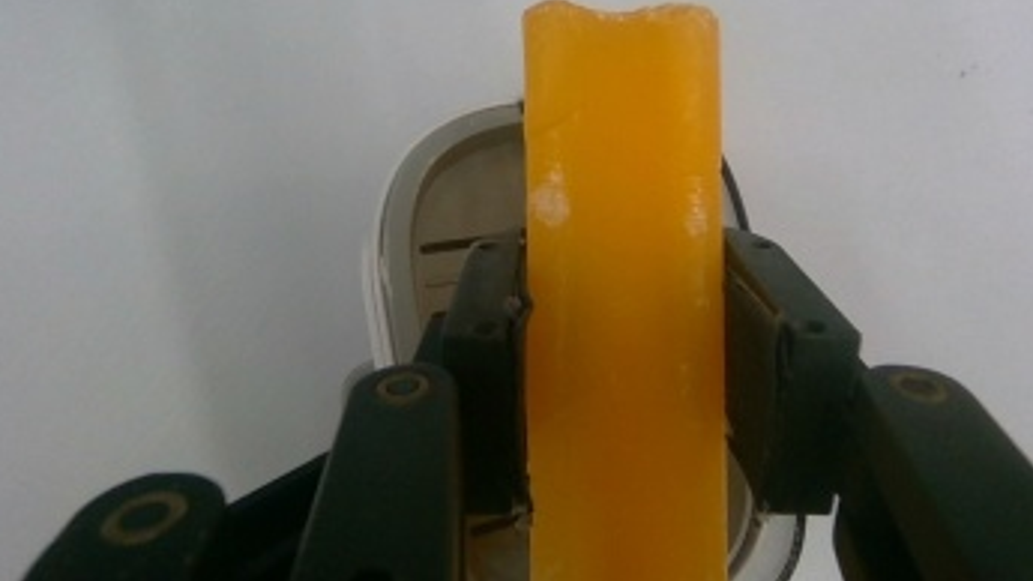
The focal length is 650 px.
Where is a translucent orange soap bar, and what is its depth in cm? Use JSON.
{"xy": [624, 256], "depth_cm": 8.9}
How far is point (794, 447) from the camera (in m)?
0.077
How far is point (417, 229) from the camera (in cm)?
14.4
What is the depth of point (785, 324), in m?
0.076
